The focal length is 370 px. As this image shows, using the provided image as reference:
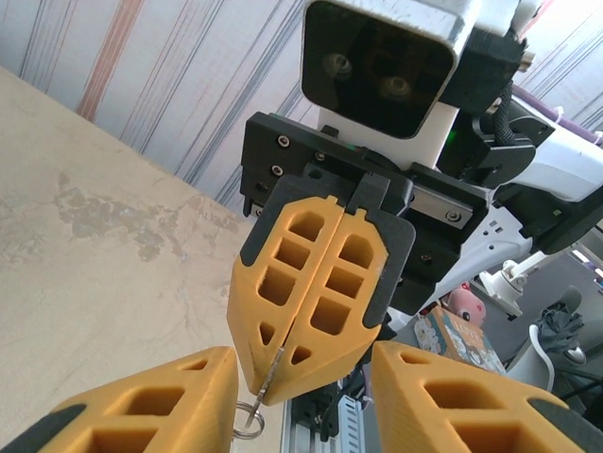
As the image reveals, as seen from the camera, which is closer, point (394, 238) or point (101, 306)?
point (394, 238)

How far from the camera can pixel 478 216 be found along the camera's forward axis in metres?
0.149

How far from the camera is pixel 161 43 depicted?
0.615 m

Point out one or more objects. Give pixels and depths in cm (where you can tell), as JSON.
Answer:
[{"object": "small ring", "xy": [247, 421]}, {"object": "key", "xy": [272, 374], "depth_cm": 10.5}]

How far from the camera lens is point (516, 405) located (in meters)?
0.061

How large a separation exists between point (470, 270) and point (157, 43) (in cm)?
59.9

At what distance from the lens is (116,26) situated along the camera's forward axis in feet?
1.977

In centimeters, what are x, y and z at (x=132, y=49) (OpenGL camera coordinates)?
(-28.9, 30.3, -62.0)

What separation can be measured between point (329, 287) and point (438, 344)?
0.702 m

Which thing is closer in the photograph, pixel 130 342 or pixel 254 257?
pixel 254 257

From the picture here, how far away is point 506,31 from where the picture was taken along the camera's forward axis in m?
0.093

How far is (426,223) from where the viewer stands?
15.8 centimetres

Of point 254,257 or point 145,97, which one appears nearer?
point 254,257

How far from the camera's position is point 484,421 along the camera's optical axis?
0.192 feet

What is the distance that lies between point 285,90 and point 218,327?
0.416m

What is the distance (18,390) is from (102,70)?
542mm

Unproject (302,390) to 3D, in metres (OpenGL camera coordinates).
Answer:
(0.000, -0.050, -0.113)

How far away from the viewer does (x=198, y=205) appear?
645 millimetres
